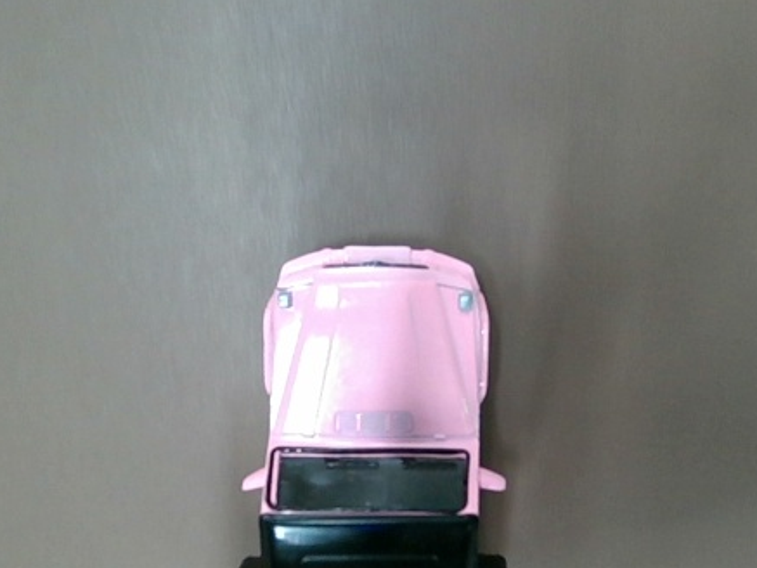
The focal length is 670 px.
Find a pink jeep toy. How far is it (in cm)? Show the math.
Location: (376, 329)
Endpoints: (373, 512), (376, 245)
Size in pixels = √((376 - 373)² + (512 - 245)²) = 267 px
True size ≈ 5.9 cm
Depth = focal length × true size / size in pixels = 670 × 5.9 / 267 = 14.8 cm
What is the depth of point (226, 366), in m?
0.17
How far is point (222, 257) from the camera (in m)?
0.17
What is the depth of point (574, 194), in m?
0.17
